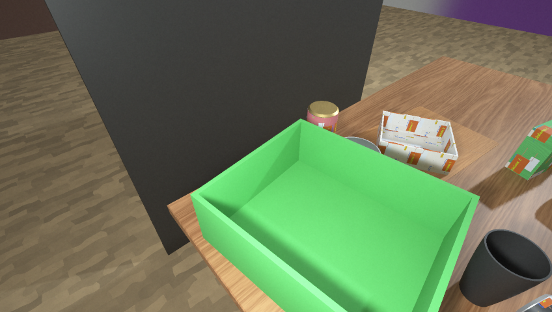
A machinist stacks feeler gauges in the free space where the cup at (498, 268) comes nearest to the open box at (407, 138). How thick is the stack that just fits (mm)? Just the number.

227

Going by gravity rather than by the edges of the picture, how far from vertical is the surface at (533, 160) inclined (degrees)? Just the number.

0

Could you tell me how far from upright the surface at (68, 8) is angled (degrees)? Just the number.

0

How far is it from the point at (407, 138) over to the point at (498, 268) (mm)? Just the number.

411

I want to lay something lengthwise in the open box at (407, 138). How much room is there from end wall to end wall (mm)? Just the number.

149

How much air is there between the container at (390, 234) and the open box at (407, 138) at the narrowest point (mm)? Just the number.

115

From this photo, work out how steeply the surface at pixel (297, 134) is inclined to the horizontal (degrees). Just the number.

90

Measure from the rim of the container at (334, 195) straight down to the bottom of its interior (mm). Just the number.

104

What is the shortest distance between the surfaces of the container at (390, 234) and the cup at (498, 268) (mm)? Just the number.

20

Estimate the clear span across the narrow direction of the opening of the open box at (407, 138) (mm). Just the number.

131

